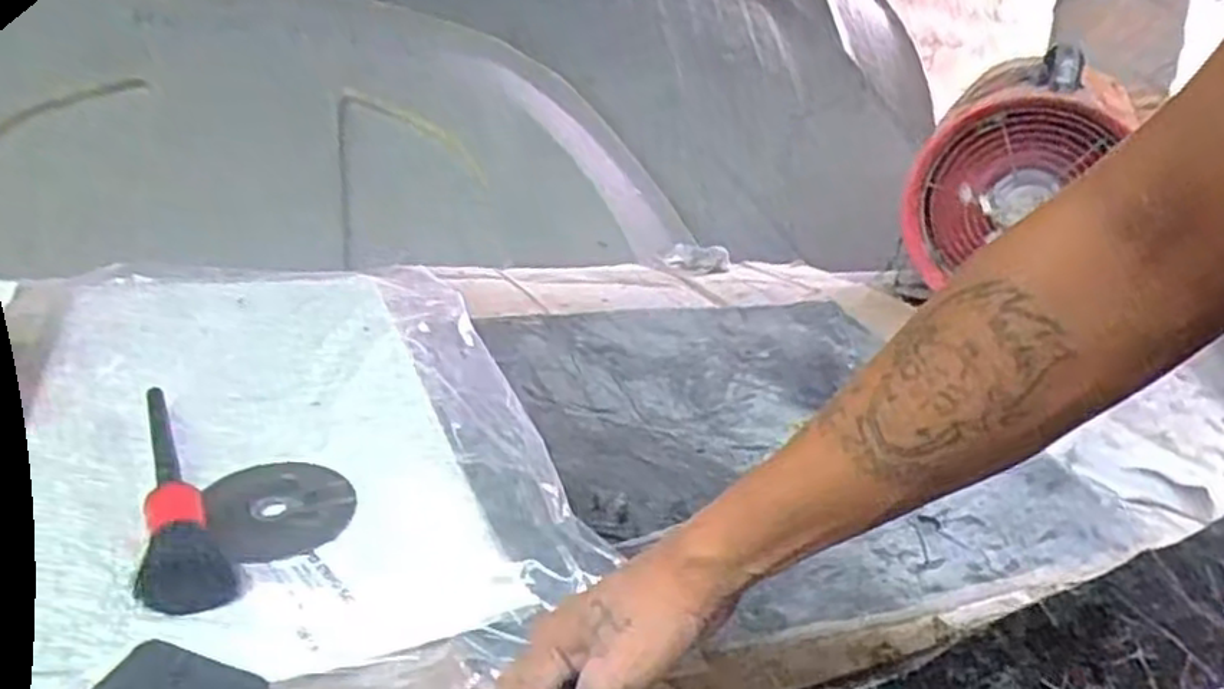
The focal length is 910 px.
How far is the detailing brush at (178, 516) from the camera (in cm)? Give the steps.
Edges: (160, 388), (145, 607)
True span across the view ~ 13.8 cm
Span in pixels = sqrt((160 - 145)**2 + (607 - 388)**2) = 220 px
Distance from the camera = focal length * true span / span in pixels = 910 * 13.8 / 220 = 57.1 cm
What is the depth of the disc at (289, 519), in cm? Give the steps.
Edges: (207, 524), (356, 494)
True span across the view ~ 9.8 cm
Span in pixels = sqrt((356 - 207)**2 + (524 - 494)**2) = 152 px
Distance from the camera = focal length * true span / span in pixels = 910 * 9.8 / 152 = 58.7 cm
